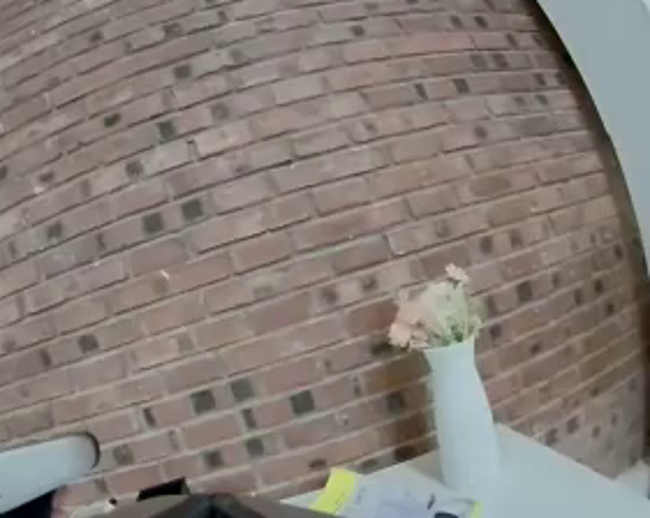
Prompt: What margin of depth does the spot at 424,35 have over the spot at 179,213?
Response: 19.0 centimeters more distance.

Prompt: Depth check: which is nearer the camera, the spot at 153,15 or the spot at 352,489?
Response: Pretty sure it's the spot at 352,489.

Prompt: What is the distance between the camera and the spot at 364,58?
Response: I'd say 75.0 centimeters.

